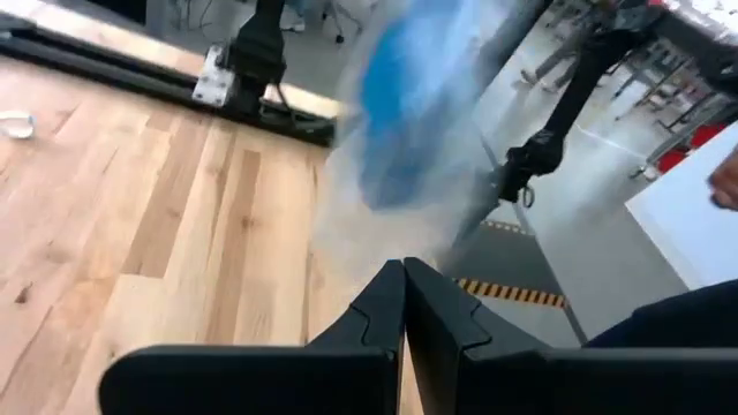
> Of pixel 588,232 and pixel 268,262, which sits deeper in the scene?
(1) pixel 268,262
(2) pixel 588,232
(2)
> I want to know how far pixel 560,255 is from pixel 136,257.
(1) 468 centimeters
(2) 872 centimeters
(3) 252 centimeters
(4) 135 centimeters
(3)
> Estimate the true distance between pixel 268,262 and pixel 608,178.
(1) 152 centimeters
(2) 93 centimeters
(3) 408 centimeters
(4) 249 centimeters
(3)
> Estimate how far from the lens pixel 623,81 is.
(1) 107 centimeters
(2) 219 centimeters
(3) 52 centimeters
(4) 448 centimeters
(4)
> Which is the more distant of pixel 241,359 and pixel 608,178?
(1) pixel 608,178
(2) pixel 241,359
(1)
> Give me the range from the camera to pixel 136,257.
(1) 23 centimeters
(2) 43 centimeters
(2)
> Would you say pixel 560,255 sits under 130 centimeters away from the camera?
(1) Yes
(2) No
(2)
